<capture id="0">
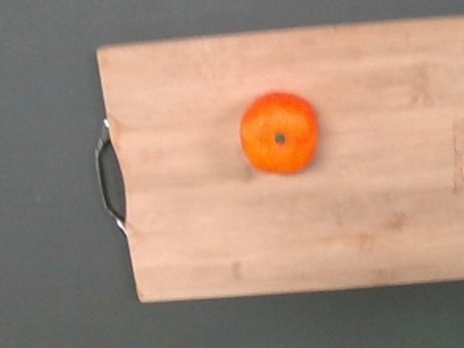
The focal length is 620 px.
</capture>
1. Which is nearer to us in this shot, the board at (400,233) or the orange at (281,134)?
The orange
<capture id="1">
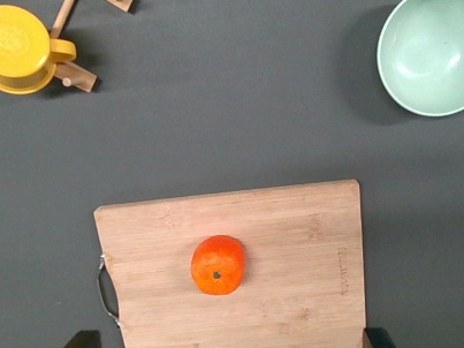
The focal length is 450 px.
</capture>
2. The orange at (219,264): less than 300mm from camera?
No
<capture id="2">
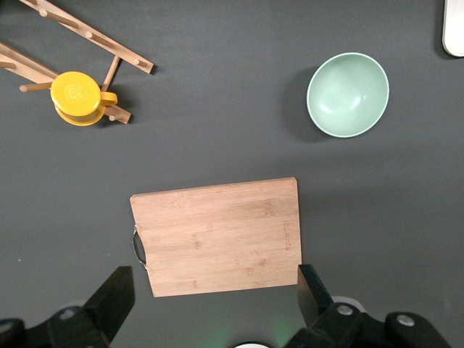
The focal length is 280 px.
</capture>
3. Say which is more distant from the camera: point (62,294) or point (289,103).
Point (62,294)
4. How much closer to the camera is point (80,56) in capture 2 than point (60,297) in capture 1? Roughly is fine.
116mm
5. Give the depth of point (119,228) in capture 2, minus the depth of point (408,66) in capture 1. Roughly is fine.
87mm
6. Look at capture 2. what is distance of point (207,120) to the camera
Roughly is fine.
527mm
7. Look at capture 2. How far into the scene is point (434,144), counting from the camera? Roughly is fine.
533mm
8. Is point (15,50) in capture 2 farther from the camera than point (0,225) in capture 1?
No
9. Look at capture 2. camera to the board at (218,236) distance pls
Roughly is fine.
576mm
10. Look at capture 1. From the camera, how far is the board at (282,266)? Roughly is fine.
570mm
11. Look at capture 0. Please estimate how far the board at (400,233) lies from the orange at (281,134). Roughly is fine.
160mm
